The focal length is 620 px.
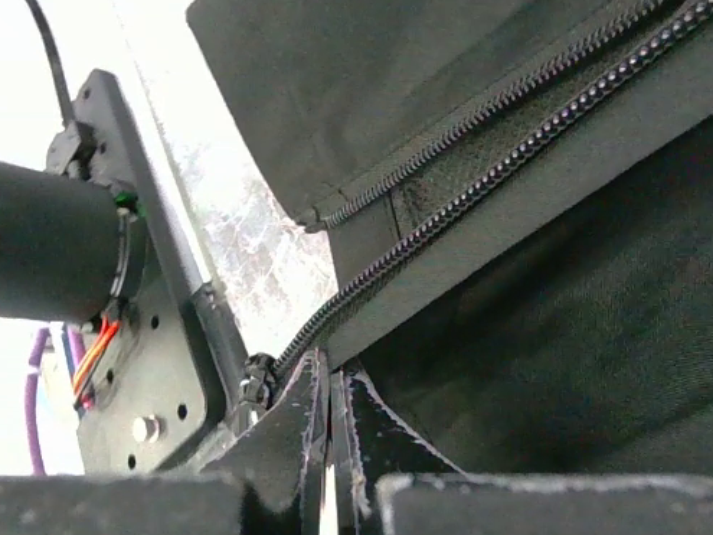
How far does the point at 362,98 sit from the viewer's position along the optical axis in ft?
0.59

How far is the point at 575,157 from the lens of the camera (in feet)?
0.46

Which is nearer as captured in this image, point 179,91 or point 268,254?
point 268,254

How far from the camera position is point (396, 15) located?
0.550 ft

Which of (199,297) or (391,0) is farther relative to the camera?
(199,297)

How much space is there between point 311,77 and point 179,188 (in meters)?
0.10

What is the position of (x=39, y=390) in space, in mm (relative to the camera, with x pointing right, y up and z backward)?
(-170, -66, -326)

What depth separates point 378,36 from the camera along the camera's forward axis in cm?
17.1

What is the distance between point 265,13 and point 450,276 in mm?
97

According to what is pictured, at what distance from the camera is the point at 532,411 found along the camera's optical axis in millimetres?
146

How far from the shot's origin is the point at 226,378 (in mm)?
225

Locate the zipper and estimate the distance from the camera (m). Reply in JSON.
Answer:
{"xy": [509, 100], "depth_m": 0.153}

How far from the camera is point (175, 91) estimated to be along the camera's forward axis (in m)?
0.28

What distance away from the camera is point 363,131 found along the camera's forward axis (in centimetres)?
18.0

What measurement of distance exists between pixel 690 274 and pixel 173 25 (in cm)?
24.7

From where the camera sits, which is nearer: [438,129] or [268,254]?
[438,129]

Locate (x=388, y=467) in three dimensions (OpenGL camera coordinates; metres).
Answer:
(0.004, -0.026, -0.080)

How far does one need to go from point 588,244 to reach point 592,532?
0.12 meters
